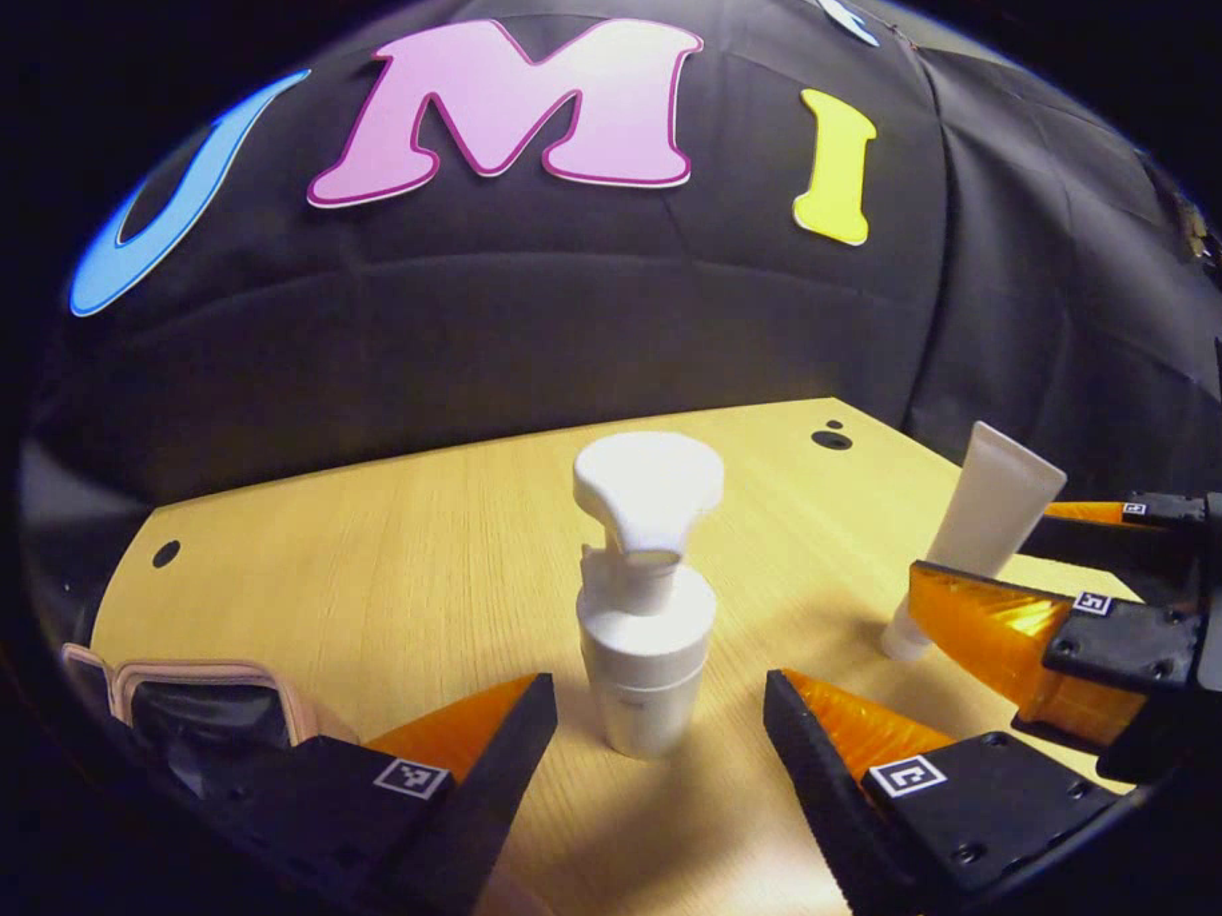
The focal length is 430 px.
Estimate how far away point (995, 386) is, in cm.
61.9
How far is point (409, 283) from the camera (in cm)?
30.0
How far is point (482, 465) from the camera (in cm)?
41.7
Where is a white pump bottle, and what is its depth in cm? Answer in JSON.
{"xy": [651, 474], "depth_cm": 9.8}
